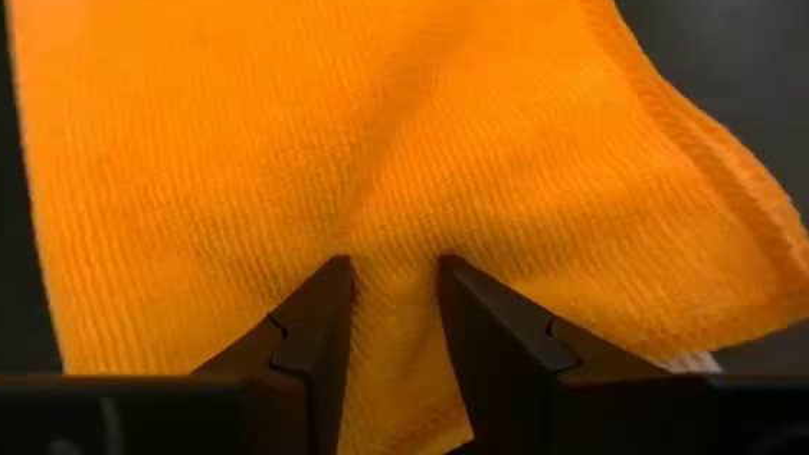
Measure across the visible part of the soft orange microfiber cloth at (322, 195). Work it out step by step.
Actual size ≈ 16.9 cm
Edges: (32, 195), (783, 195)
Apparent size = 783 - 32 = 751 px
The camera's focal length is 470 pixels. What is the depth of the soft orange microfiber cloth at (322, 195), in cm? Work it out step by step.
Distance = focal length · actual size / apparent size = 470 · 16.9 / 751 = 10.6 cm
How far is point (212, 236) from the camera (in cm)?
10.2
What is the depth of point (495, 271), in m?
0.105
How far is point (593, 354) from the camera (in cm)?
6.2
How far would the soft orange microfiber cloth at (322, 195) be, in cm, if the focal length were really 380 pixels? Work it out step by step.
Distance = focal length · actual size / apparent size = 380 · 16.9 / 751 = 8.6 cm
